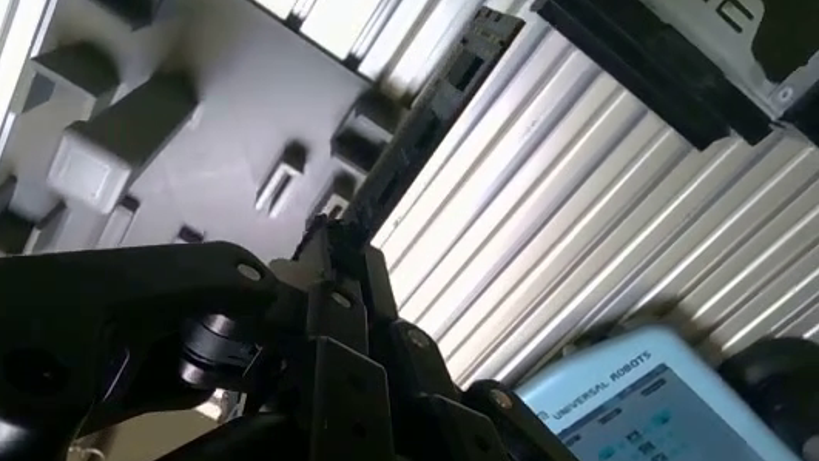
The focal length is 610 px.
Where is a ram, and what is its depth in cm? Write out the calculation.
Pixel: (426, 117)
Opposite edges: (358, 222), (503, 14)
Size in the image = √((503 − 358)² + (222 − 14)²) = 254 px
True size ≈ 6.0 cm
Distance = focal length × true size ÷ size in the image = 610 × 6.0 ÷ 254 = 14.4 cm
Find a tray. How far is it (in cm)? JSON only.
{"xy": [221, 91], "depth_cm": 35.6}
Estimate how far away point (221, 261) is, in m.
0.108
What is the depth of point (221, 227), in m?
0.400
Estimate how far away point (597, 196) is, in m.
0.388
